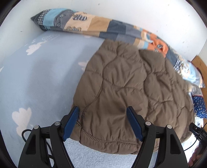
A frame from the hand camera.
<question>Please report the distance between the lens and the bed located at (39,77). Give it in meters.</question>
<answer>0.205</answer>
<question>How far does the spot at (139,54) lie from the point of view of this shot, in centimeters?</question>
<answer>20.7</answer>
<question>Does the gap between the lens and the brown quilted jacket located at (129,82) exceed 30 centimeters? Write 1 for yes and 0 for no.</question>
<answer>0</answer>
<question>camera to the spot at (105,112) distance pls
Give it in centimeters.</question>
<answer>11.5</answer>
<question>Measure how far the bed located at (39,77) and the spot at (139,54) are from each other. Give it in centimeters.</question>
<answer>33.3</answer>
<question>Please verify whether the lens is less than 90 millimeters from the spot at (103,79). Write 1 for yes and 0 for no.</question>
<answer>0</answer>
